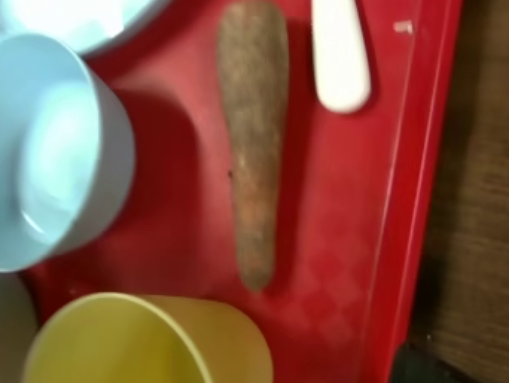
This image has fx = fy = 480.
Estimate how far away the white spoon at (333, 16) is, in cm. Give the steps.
Actual size ≈ 2.0 cm
Edge pixels: (311, 19), (358, 14)
Apparent size = sqrt((358 - 311)^2 + (19 - 14)^2) = 47 px
Depth = focal length * actual size / apparent size = 480 * 2.0 / 47 = 20.4 cm
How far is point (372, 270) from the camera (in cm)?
19.6
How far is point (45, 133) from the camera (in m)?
0.285
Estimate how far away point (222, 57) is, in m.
0.209
